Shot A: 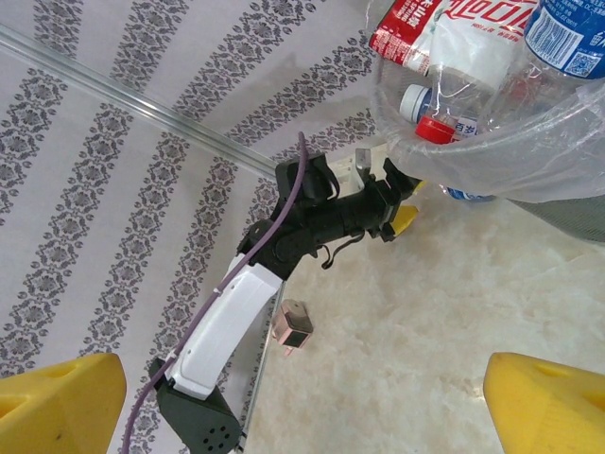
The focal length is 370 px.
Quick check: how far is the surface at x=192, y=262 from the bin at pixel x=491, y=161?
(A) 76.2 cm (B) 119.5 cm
(A) 76.2 cm
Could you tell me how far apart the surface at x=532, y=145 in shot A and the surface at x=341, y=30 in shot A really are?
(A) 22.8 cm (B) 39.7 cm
(B) 39.7 cm
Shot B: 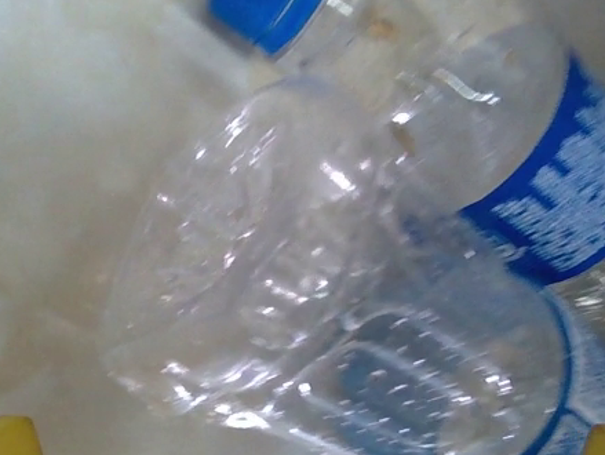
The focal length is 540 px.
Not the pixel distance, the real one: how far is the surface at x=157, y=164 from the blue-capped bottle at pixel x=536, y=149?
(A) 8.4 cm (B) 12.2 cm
(A) 8.4 cm
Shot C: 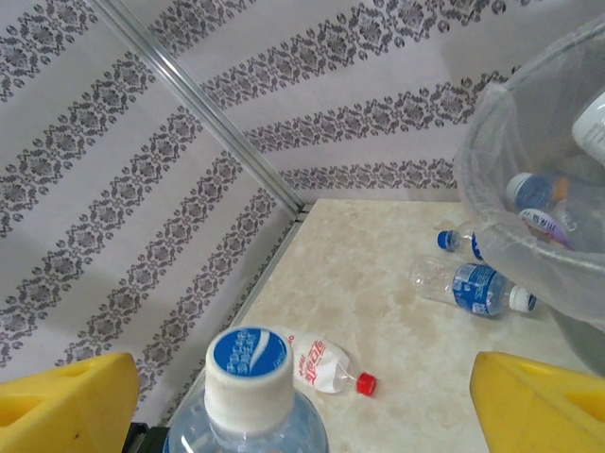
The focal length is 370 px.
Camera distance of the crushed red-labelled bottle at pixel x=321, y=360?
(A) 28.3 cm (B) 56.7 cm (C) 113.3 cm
(B) 56.7 cm
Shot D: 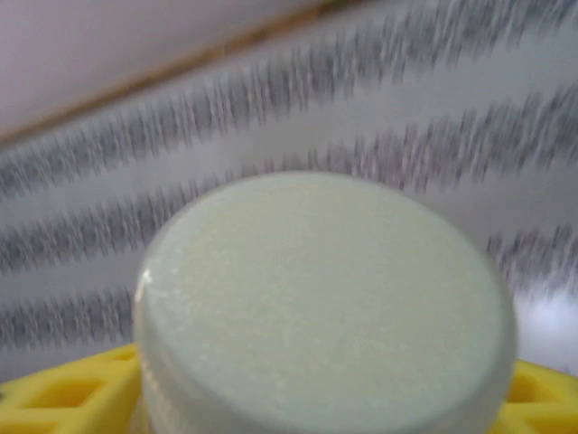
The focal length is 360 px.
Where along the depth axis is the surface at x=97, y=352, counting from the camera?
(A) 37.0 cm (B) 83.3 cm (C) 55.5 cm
(C) 55.5 cm
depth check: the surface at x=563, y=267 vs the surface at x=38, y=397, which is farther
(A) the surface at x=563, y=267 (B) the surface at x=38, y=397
(A) the surface at x=563, y=267
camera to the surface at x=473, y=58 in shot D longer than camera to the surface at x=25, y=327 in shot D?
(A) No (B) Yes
(A) No
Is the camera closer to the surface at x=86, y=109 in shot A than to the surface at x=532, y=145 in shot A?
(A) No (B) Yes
(A) No
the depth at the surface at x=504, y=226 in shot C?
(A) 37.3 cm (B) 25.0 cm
(B) 25.0 cm
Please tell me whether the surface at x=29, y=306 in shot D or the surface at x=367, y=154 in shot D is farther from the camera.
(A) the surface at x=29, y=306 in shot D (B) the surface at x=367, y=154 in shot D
(A) the surface at x=29, y=306 in shot D
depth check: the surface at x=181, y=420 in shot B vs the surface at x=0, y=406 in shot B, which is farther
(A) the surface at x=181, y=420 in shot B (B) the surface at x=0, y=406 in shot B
(A) the surface at x=181, y=420 in shot B
